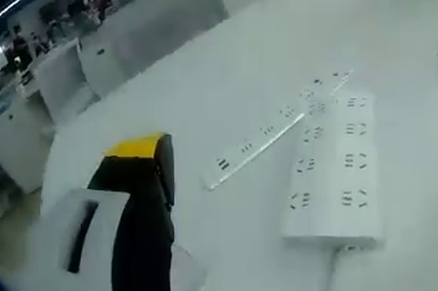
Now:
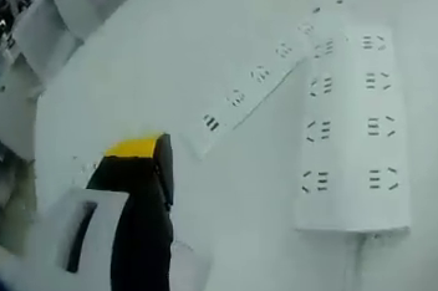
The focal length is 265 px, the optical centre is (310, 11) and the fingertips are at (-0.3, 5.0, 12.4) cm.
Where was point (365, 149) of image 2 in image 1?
[341, 177]
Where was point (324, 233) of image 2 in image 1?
[304, 241]
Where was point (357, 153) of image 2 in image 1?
[334, 179]
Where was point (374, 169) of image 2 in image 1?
[347, 191]
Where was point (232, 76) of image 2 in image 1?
[242, 130]
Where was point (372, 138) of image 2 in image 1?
[347, 169]
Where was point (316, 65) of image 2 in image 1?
[310, 119]
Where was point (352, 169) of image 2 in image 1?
[329, 191]
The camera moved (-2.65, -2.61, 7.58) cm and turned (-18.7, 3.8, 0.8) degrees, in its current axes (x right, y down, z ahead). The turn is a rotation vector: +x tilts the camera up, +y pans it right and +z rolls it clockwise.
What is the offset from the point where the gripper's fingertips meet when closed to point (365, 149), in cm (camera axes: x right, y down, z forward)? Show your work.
Same point in image 1: (341, 177)
Lens distortion: too large to triangulate
Depth ≈ 18.4 cm
Right of the camera ≈ 4.3 cm
Down from the camera ≈ 10.9 cm
Offset = (right, down, depth) − fingertips = (4.3, 10.9, 18.4) − (-0.3, 5.0, 12.4) = (4.6, 5.9, 6.0) cm
If I closed now, would that point be between the fingertips? no
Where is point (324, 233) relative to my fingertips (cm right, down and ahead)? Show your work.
Same point in image 1: (304, 241)
Lens distortion: noticeable, but triangulation still works here
Without the rotation = (304, 241) rotated by (18.7, -3.8, -0.8) degrees = (291, 120)
Shift in y = 120 − 233 = -113 px
Pixels from centre = 120 − 11 = 109 px
Depth = (focal length × move down − pixels from centre × move ahead) / shift = (265 × (-2.61) − 109 × 7.58) / (-113) = (-691.65 − 826.22) / (-113) = -1517.87 / (-113) = 13.4 cm
Right of the camera ≈ 0.9 cm
Down from the camera ≈ 15.3 cm
Offset = (right, down, depth) − fingertips = (0.9, 15.3, 13.4) − (-0.3, 5.0, 12.4) = (1.2, 10.3, 1.0) cm
If I closed now, would that point be between the fingertips? no
